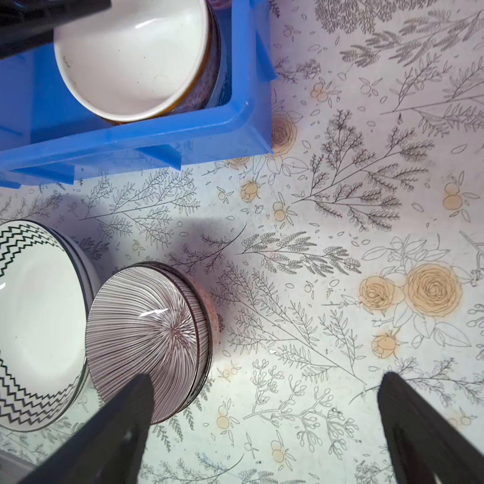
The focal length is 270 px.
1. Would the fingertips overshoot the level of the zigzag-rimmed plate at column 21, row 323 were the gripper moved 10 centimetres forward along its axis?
No
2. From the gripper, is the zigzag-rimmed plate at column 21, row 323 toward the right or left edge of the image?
Left
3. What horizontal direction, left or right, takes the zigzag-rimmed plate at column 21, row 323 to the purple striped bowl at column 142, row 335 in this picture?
Right
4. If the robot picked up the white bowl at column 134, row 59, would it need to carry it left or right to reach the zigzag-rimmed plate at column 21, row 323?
Left
